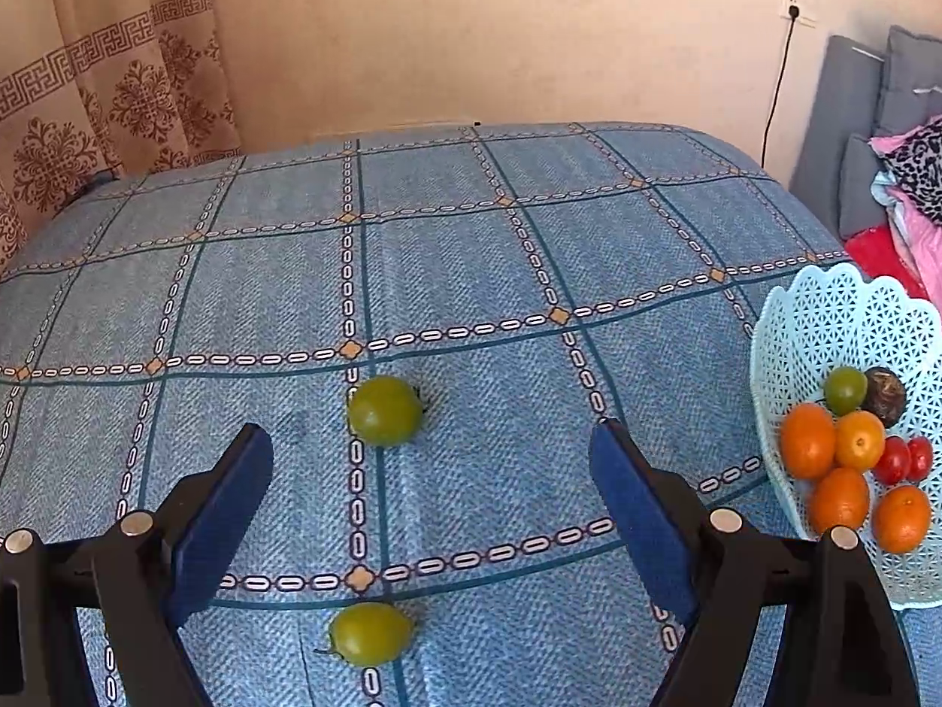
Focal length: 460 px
From where the picture was taken, the round green fruit at (383, 411) is about 8in away.
The blue checked bedspread at (549, 278) and the light blue lattice basket at (821, 336) are 8in apart.
